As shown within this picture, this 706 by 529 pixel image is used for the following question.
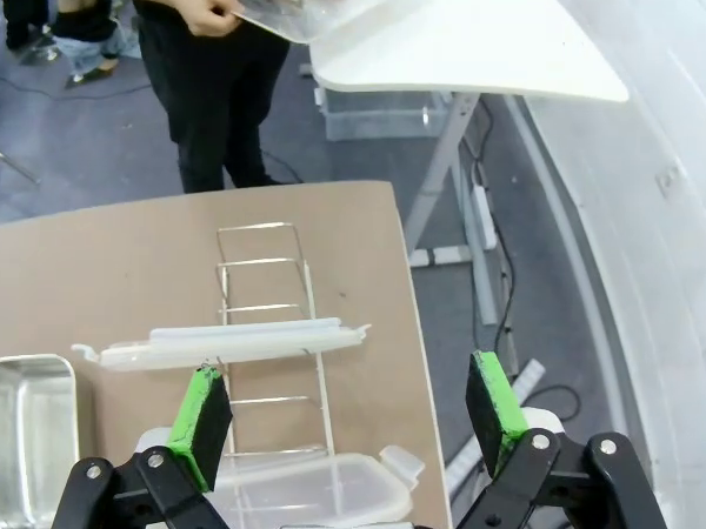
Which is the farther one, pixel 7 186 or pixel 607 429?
pixel 7 186

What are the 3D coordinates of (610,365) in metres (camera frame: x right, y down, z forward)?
(0.919, 0.354, 1.311)

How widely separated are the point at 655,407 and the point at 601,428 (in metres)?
0.210

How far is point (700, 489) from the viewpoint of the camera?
0.843m

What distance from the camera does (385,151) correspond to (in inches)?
65.19

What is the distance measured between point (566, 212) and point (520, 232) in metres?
0.251

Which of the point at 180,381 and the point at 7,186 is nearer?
the point at 180,381

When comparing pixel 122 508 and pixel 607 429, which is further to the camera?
pixel 607 429

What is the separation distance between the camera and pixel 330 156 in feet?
5.302

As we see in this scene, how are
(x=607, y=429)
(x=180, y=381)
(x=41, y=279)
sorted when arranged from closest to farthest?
(x=180, y=381) < (x=41, y=279) < (x=607, y=429)

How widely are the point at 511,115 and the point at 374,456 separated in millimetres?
1836

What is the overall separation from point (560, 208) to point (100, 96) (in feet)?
7.006

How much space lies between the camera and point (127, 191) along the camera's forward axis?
1.481m

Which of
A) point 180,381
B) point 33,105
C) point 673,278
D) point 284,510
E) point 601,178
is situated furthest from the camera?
point 33,105

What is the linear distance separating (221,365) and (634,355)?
54.96 inches

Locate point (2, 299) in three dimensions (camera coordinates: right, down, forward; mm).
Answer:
(-435, 39, 404)

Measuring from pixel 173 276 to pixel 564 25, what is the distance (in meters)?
0.884

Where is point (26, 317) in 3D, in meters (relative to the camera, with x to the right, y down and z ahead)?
(-0.385, 0.060, 0.397)

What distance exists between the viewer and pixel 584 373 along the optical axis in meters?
1.313

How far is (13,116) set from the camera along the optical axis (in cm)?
165.1

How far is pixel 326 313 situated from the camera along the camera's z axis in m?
0.428

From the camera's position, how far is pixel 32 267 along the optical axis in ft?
1.392

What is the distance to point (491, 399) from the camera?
0.107 m
